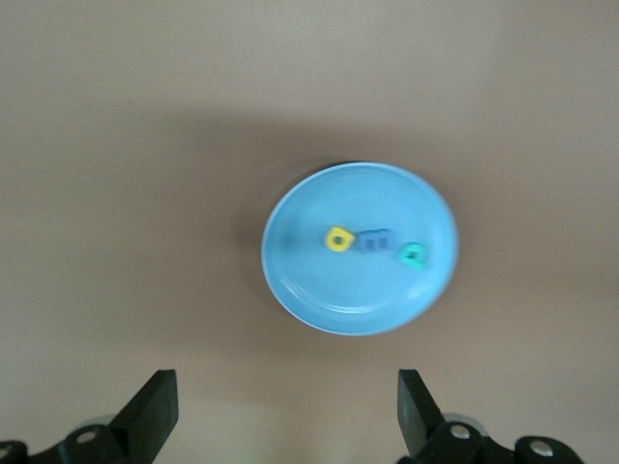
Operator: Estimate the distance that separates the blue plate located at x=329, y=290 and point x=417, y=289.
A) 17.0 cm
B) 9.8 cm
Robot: B)
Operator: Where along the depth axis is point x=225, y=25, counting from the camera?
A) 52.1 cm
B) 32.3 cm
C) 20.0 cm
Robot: B)
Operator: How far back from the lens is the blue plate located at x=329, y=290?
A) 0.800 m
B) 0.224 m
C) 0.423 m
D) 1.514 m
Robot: C)
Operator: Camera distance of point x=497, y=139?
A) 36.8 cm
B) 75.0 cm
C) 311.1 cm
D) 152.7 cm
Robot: A)
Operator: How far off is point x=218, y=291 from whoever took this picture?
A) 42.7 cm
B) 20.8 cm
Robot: A)
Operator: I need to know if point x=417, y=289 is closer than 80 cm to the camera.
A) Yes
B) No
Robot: A)
